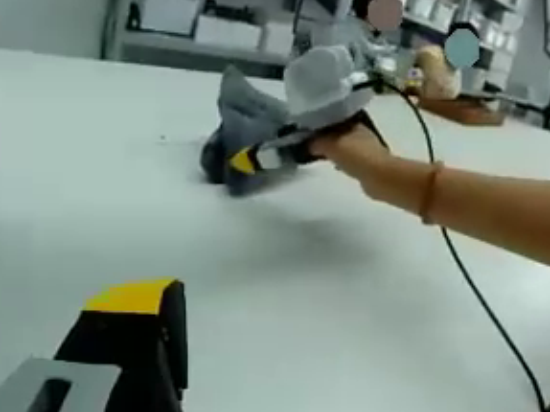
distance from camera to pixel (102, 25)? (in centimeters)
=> 236.0 centimeters
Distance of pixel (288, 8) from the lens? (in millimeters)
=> 3003 millimeters
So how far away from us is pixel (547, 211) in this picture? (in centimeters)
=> 26.3 centimeters
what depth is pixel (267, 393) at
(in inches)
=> 9.8 inches
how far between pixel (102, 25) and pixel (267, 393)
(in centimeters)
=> 270.7 centimeters
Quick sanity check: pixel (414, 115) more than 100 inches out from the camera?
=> nope
